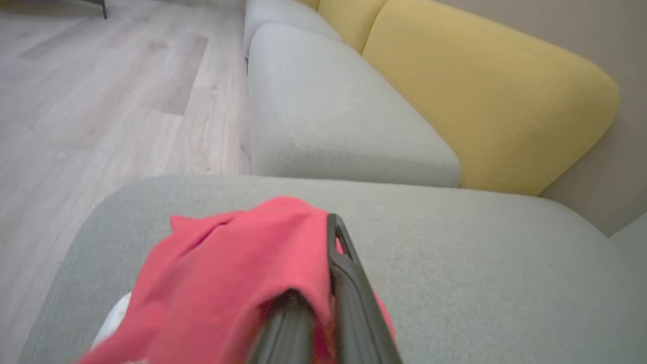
What distance is the seat at column 483, row 253 from the camera at?
17 inches
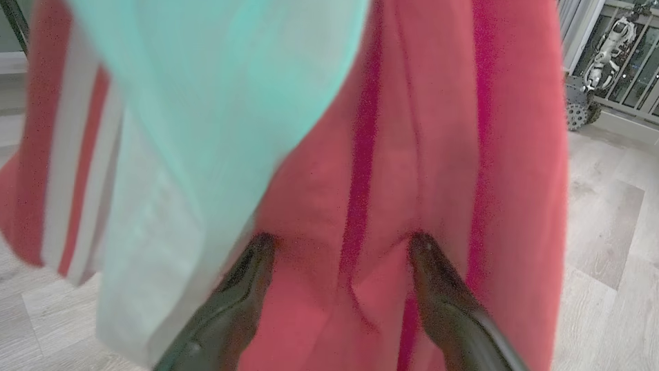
What distance is the surface at column 3, row 326 from the camera at?
24 inches
